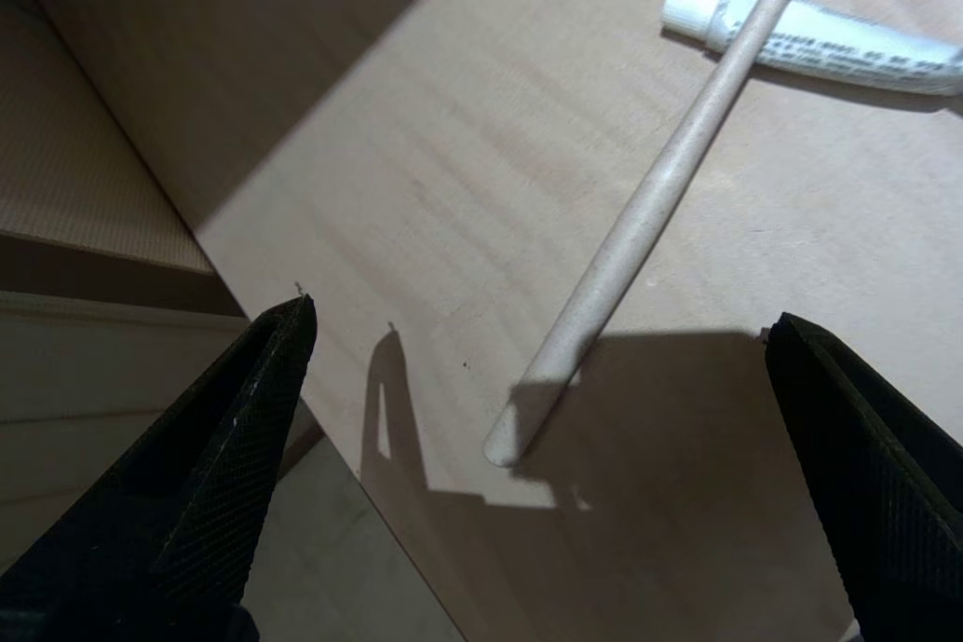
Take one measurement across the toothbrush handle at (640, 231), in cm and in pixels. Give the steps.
True size ≈ 1.1 cm
Endpoints: (617, 217), (657, 241)
Apparent size = √((657 − 617)² + (241 − 217)²) = 47 px
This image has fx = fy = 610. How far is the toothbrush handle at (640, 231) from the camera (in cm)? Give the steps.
Distance from the camera = focal length × true size ÷ apparent size = 610 × 1.1 ÷ 47 = 14.3 cm
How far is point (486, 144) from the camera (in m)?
0.15
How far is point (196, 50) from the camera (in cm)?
18.2
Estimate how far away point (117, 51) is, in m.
0.19
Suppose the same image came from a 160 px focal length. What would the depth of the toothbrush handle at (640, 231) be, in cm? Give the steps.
Distance from the camera = focal length × true size ÷ apparent size = 160 × 1.1 ÷ 47 = 3.7 cm
